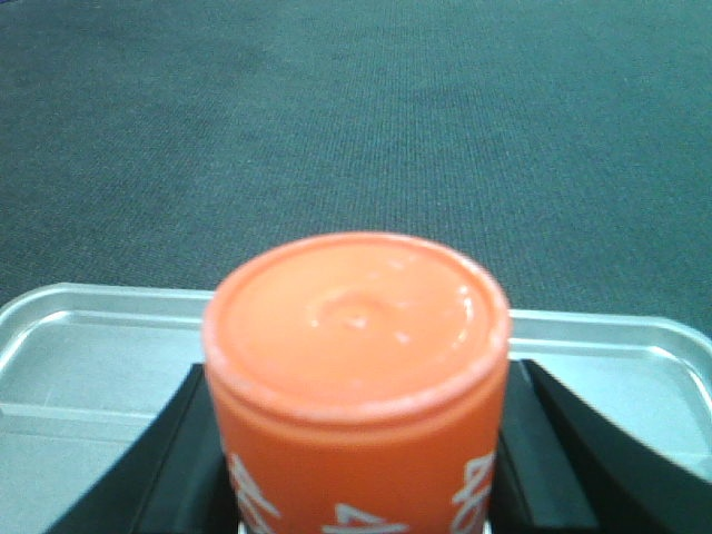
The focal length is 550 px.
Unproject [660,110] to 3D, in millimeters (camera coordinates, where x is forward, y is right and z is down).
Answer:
(321, 175, -79)

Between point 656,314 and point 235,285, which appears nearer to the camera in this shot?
point 235,285

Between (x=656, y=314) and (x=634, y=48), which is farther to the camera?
(x=634, y=48)

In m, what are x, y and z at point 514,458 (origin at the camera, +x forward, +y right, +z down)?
(0.083, 0.024, 0.032)

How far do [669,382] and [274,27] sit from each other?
1.268 ft

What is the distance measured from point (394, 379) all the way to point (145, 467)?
0.039 m

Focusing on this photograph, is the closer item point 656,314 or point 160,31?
point 656,314

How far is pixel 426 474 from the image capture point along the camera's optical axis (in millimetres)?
74

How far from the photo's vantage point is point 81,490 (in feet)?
0.456

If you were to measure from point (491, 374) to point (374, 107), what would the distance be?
0.272 m

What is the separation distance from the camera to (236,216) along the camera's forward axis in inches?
9.29

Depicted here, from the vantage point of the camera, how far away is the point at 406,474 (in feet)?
0.221

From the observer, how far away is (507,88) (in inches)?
13.67

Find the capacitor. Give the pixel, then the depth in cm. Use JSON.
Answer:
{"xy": [356, 335], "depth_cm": 7.6}

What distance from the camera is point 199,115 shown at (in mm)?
313

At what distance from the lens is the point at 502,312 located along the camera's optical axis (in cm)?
7.8

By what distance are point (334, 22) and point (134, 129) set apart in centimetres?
22.2

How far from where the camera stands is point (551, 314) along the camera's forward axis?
185 mm
